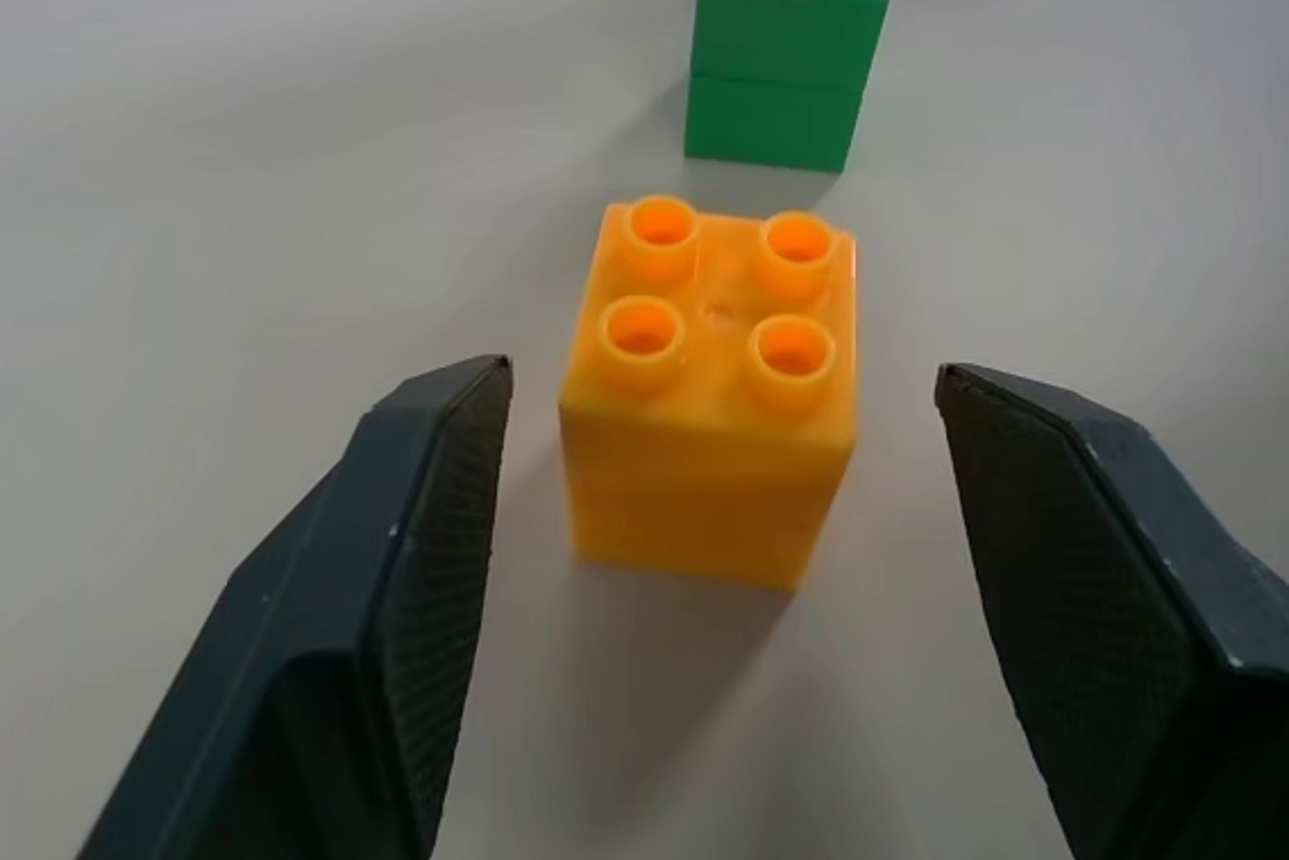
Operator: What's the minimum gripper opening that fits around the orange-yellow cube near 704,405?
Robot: 1.2 inches
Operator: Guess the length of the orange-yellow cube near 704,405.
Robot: 1.8 inches
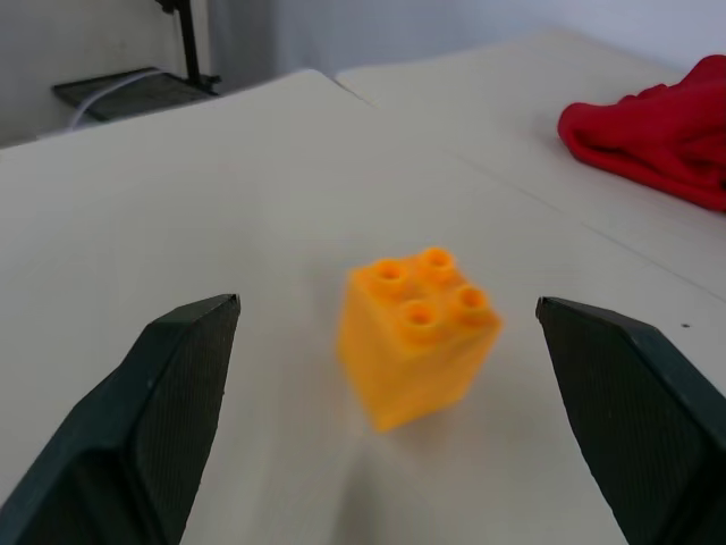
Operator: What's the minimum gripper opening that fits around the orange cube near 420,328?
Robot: 1.9 inches
